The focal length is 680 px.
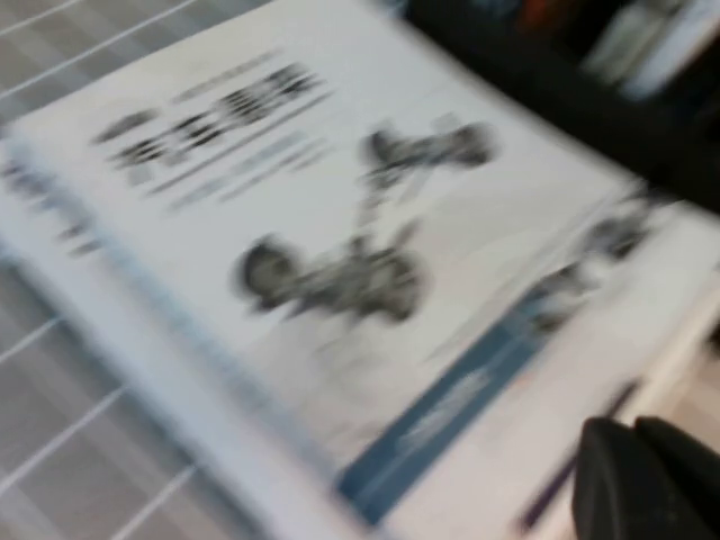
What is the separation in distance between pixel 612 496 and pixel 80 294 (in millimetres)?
226

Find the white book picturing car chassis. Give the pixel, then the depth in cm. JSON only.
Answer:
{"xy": [338, 246], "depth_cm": 28.4}

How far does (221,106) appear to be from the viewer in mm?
322

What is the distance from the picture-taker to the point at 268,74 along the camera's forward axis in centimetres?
33.8

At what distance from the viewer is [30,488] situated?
0.865 feet

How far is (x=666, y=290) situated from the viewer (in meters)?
0.29

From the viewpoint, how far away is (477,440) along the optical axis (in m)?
0.24

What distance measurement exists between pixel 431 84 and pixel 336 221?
0.347 feet

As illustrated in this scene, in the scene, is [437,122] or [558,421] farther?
[437,122]

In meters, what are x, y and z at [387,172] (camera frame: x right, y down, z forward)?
(0.014, -0.051, 0.312)

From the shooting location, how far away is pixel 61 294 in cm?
26.9

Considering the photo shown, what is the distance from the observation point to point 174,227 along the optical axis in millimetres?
279

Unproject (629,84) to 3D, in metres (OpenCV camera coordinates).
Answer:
(0.133, -0.098, 0.337)

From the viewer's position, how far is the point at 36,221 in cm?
28.4

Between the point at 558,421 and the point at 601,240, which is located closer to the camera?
the point at 558,421

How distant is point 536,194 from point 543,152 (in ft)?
0.09

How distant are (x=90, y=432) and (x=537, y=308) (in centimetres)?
19.0

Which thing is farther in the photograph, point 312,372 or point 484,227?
point 484,227
